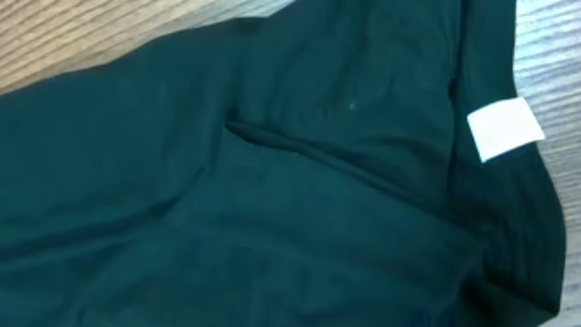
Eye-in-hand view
Q: I want to know how far the surface at <538, 27> is from the camera. Tell me briefly.
A: The camera is separated from the surface at <538, 27> by 31.0 cm.
Q: If I'm looking through this camera, how far away is the surface at <4, 84>? Tell me briefly.
A: In camera coordinates, the surface at <4, 84> has a depth of 40.6 cm.
Q: In this picture, how far from the camera is the surface at <48, 125>? Tell me briefly.
A: From the lens, the surface at <48, 125> is about 38.9 cm away.
Q: What is the depth value of the surface at <69, 49>? Tell me briefly.
A: The surface at <69, 49> has a depth from the camera of 38.8 cm.
Q: What's the depth of the surface at <312, 121> in this frame? Tell me briefly.
A: The z-distance from the camera to the surface at <312, 121> is 31.9 cm.
Q: distance from camera to the surface at <121, 284>? Tell me briefly.
A: The surface at <121, 284> has a depth from the camera of 37.9 cm.
Q: Depth to the surface at <118, 278>, please. Tell me briefly.
A: Seen from the camera, the surface at <118, 278> lies at a depth of 37.9 cm.
Q: Estimate the real-world distance between the surface at <48, 125> and the surface at <538, 27>. Tell me briefly.
A: Between the surface at <48, 125> and the surface at <538, 27>, the distance is 31.5 cm.
